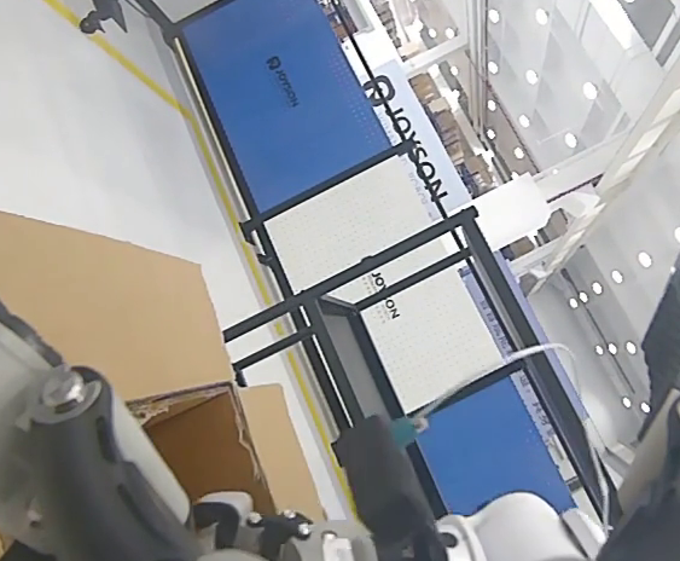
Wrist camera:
Prompt: I want the depth gap: how far behind the box near (x=59, y=301) is pixel (x=581, y=455)?
Response: 62.6 centimeters

Prompt: What's the distance from my viewpoint to pixel (x=21, y=261)?
Response: 34.3 centimeters

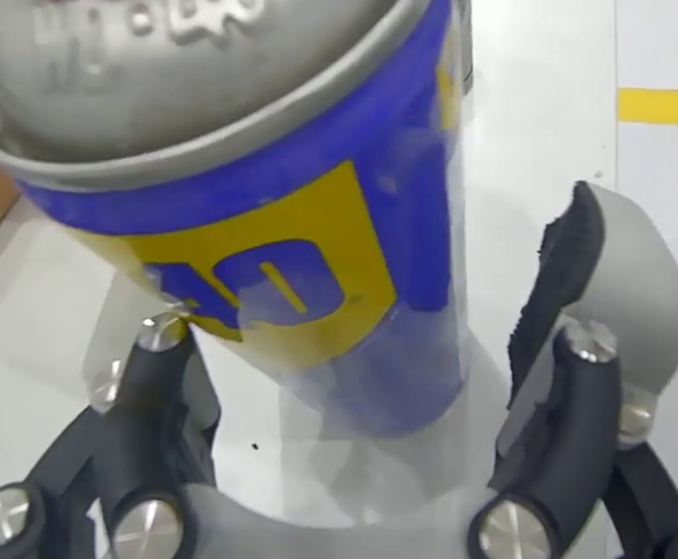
Prompt: I want the depth gap: how far behind the spray can near (x=249, y=174) is pixel (x=496, y=358)?
Response: 12.0 centimeters

Prompt: What's the distance from my viewpoint to pixel (x=125, y=546)?
Response: 6.0 centimeters

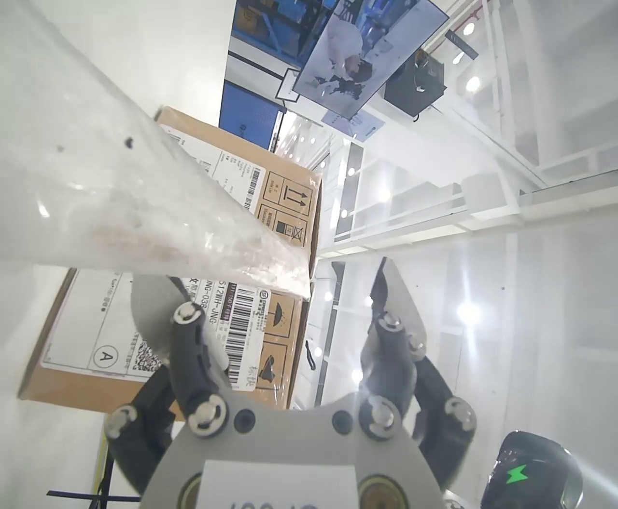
Prompt: I want the depth gap: how far behind pixel (x=510, y=146) is pixel (x=353, y=192)?
Response: 181.8 centimeters

Prompt: What's the distance from my viewpoint to the box near (x=271, y=217)?
Response: 20.7 centimeters

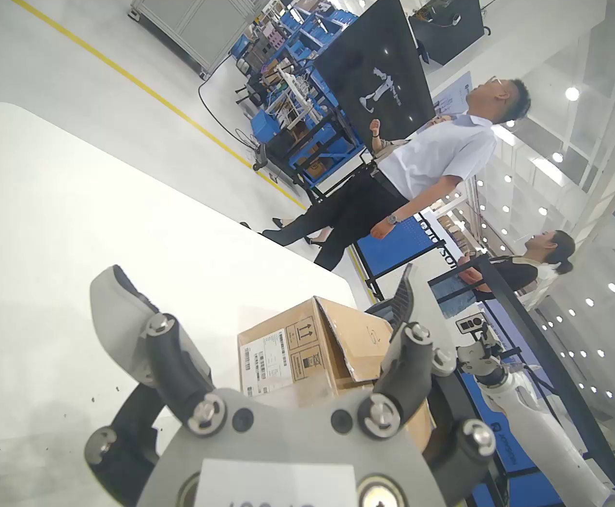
Prompt: I want the depth gap: how far behind the box near (x=308, y=347) is pixel (x=190, y=72)?
Response: 218.6 centimeters

Prompt: What's the distance from my viewpoint to pixel (x=366, y=280)?
Response: 344.0 centimeters

